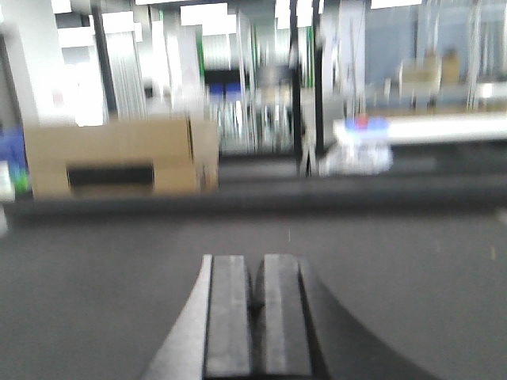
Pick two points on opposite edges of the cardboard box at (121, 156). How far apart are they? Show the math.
Real size ≈ 19.1 cm
Endpoints: (121, 122), (123, 194)
Size in the image = √((123 - 121)² + (194 - 122)²) = 72 px
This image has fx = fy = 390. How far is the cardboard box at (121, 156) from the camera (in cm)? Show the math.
Depth = focal length × real size / size in the image = 390 × 19.1 / 72 = 103.5 cm
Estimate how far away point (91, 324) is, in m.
0.64
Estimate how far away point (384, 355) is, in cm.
7.1
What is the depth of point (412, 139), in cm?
193.7
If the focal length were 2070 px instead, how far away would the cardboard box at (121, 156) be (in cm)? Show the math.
Depth = focal length × real size / size in the image = 2070 × 19.1 / 72 = 549.1 cm
